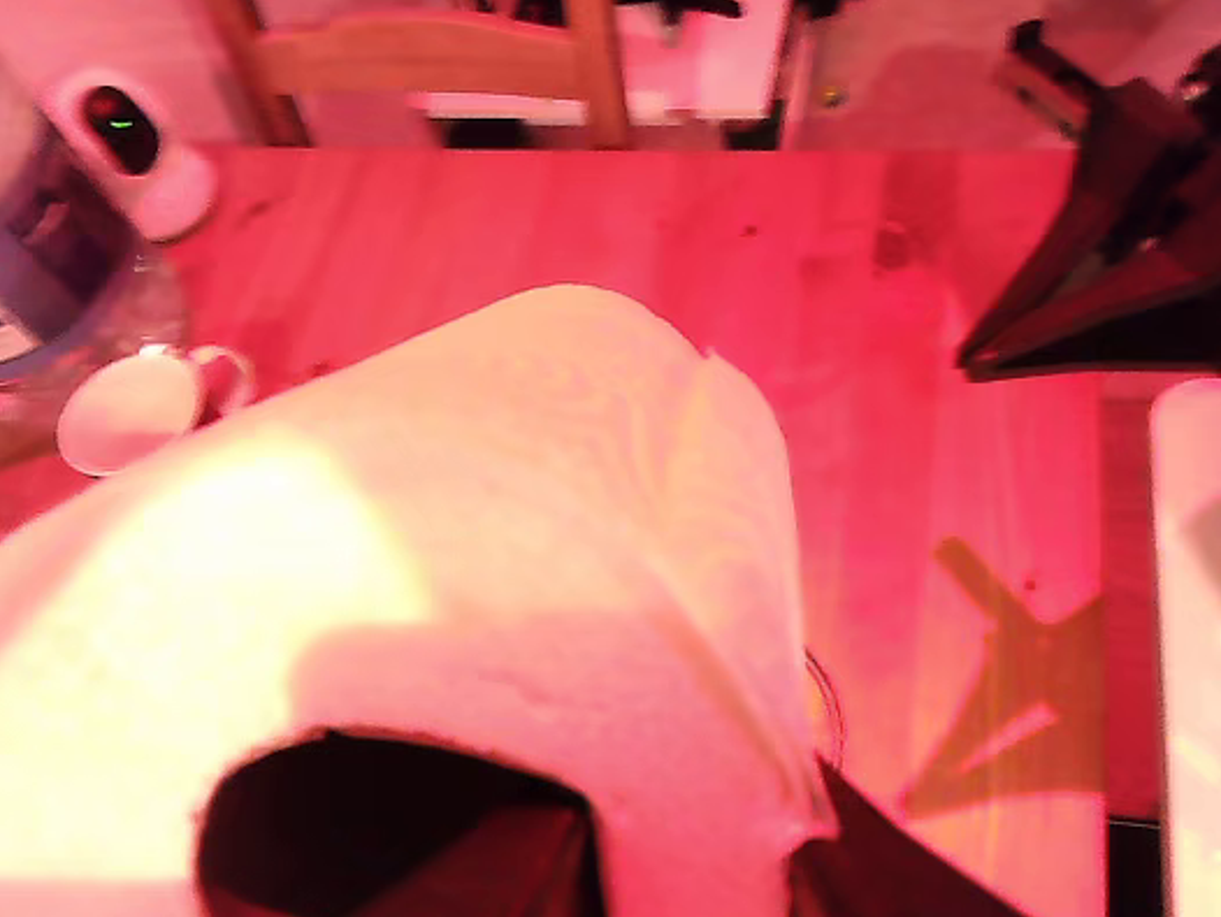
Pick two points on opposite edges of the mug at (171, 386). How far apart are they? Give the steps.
True span ~ 11.2 cm
Endpoints: (59, 445), (236, 353)
Span in the image = sqrt((236 - 59)**2 + (445 - 353)**2) = 199 px
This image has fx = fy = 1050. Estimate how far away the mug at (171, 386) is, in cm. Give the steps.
Depth = focal length * true span / span in the image = 1050 * 11.2 / 199 = 59.1 cm
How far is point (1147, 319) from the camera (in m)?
0.295
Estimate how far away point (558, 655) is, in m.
0.091
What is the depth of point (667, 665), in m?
0.092
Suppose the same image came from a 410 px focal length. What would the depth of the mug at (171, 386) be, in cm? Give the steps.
Depth = focal length * true span / span in the image = 410 * 11.2 / 199 = 23.1 cm
